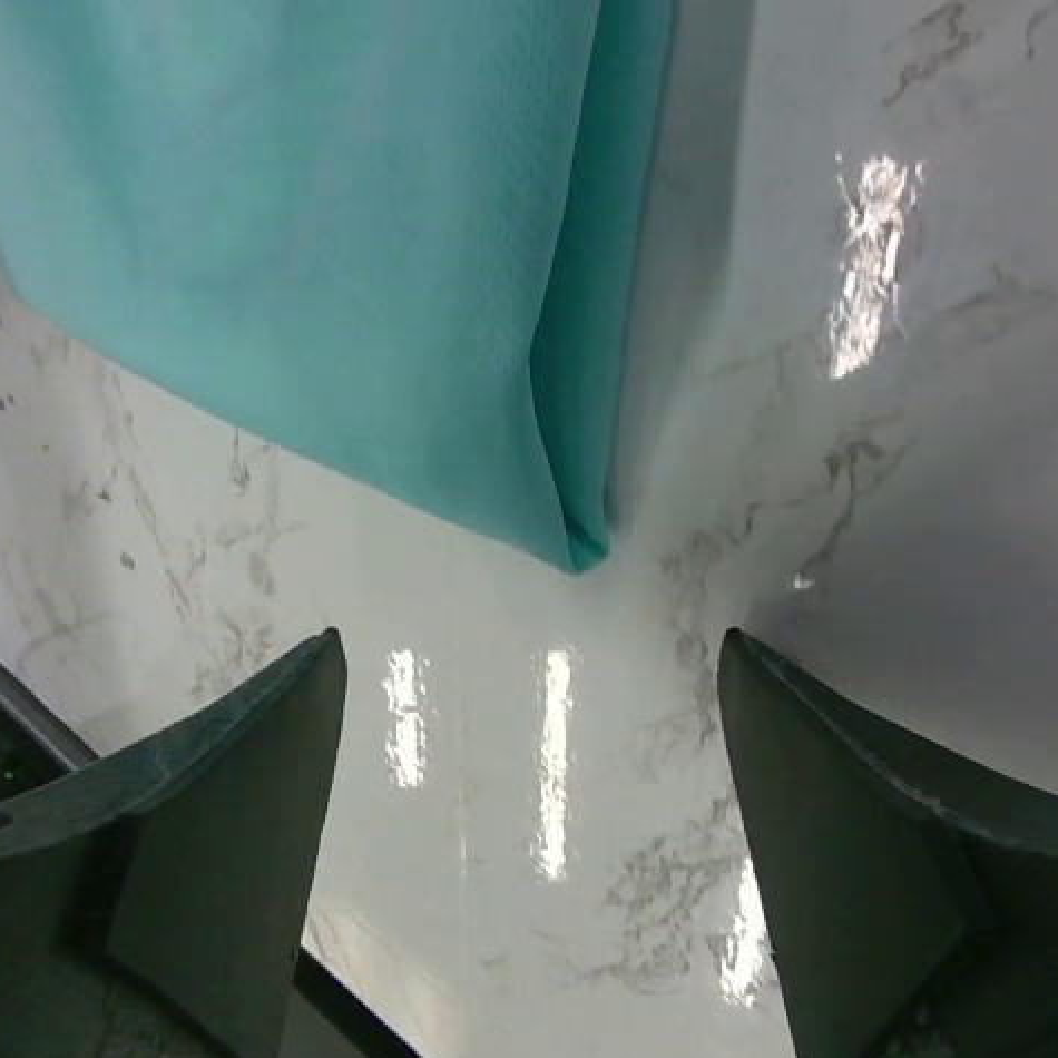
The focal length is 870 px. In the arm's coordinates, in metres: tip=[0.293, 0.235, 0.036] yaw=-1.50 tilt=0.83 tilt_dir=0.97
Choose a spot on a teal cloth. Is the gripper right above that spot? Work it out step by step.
Teal cloth: pixel (341, 221)
Going straight down, the gripper lands at: (616, 607)
Error right in the picture ≈ -0.039 m
Error up in the picture ≈ 0.070 m
Picture right, in the arm's axes = (cos(yaw), sin(yaw)) = (cos(-1.50), sin(-1.50)) = (0.071, -0.997)
Picture up, in the arm's axes = (-sin(yaw), cos(yaw)) = (0.997, 0.071)
Move = error right × picture right + error up × picture up = -0.039 × (0.071, -0.997) + 0.070 × (0.997, 0.071) = (0.067, 0.044) m
Goal = tip + move = (0.293, 0.235) + (0.067, 0.044) = (0.360, 0.279) m
Distance to move = √(0.067² + 0.044²) = 0.080 m
Lined up (within 0.02 m)? 0.080 ≥ 0.02, so no
